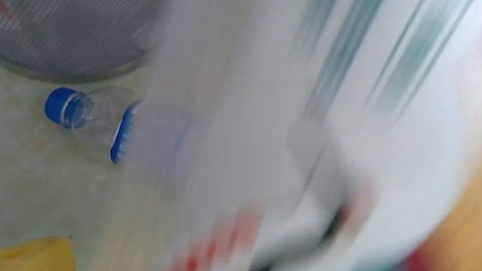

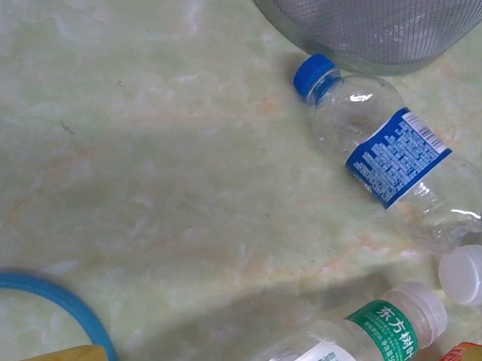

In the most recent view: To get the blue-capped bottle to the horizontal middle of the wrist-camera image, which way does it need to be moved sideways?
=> left
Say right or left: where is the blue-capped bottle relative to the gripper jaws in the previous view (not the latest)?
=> left
